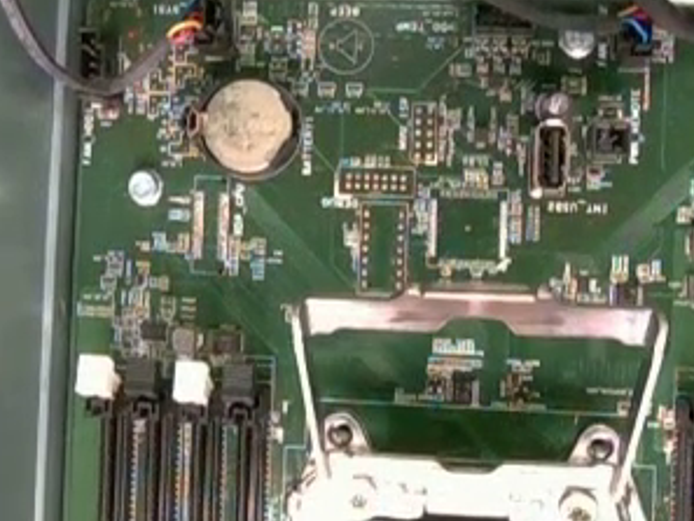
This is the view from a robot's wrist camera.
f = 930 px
I want to know how far the green board at pixel <578, 220> is from the camera. (in cm) No need to be exact. Answer in a sentence.
Answer: The camera's distance to the green board at pixel <578, 220> comes out to 20 centimeters.
Tell me how far into the scene the point at <473, 304> sits, measured from the camera. (in cm) No need to be exact. Answer in a sentence.
Answer: The point at <473, 304> lies at roughly 20 centimeters from the camera.
I want to know how far the point at <288, 155> is from the camera. (in cm) No need to be exact. Answer in a sentence.
Answer: Relative to the camera, the point at <288, 155> sits at a depth of 20 centimeters.
Under 8.6 centimeters from the camera, the point at <505, 491>? Reply YES or NO.
Answer: NO
The point at <384, 461>: more than 14 centimeters from the lens or not? Reply YES or NO.
Answer: YES
Camera-to-point at <356, 304> range in cm? No need to be exact. Answer in a sentence.
Answer: The range from the camera to the point at <356, 304> is 20 centimeters.
How far away from the viewer does the point at <365, 197> sit in cm? No need to be exact. Answer in a sentence.
Answer: Looking through the camera, the point at <365, 197> is about 20 centimeters away.
Distance between the point at <365, 197> and the green board at pixel <578, 220> please
(in cm) No need to be exact. Answer in a sentence.
Answer: The direct distance between the point at <365, 197> and the green board at pixel <578, 220> works out to 5 centimeters.
